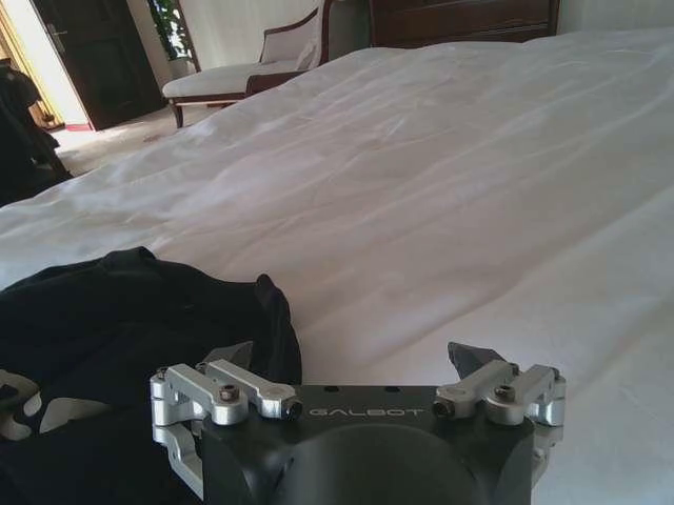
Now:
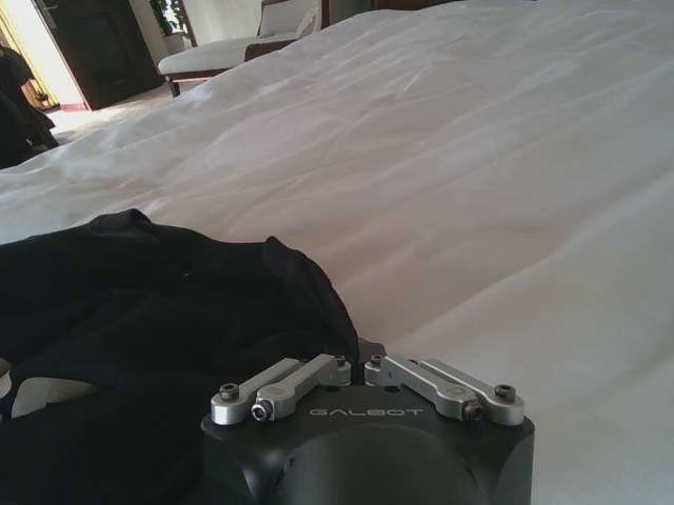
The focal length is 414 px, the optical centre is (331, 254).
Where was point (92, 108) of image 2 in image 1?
[96, 129]
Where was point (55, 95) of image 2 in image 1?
[60, 115]
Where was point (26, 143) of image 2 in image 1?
[31, 162]
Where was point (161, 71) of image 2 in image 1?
[165, 94]
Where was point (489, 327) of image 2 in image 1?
[442, 361]
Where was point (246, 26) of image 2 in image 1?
[249, 53]
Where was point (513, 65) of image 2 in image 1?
[490, 113]
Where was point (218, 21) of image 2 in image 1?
[221, 47]
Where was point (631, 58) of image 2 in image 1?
[593, 111]
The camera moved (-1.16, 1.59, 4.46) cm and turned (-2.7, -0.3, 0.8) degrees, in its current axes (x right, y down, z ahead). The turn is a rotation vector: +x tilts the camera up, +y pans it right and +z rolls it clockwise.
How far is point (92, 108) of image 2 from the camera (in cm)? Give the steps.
In image 1: (96, 129)
Lens distortion: small
With the camera's turn undone = (96, 129) rotated by (2.7, 0.3, -0.8) degrees = (93, 111)
Shift in y = 111 - 108 = 3 px, too small to triangulate
Depth by eye ≈ 412.4 cm
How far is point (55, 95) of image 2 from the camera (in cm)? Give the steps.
In image 1: (60, 115)
Lens distortion: small
With the camera's turn undone = (60, 115) rotated by (2.7, 0.3, -0.8) degrees = (56, 97)
Shift in y = 97 - 95 = 2 px, too small to triangulate
Depth by eye ≈ 417.3 cm
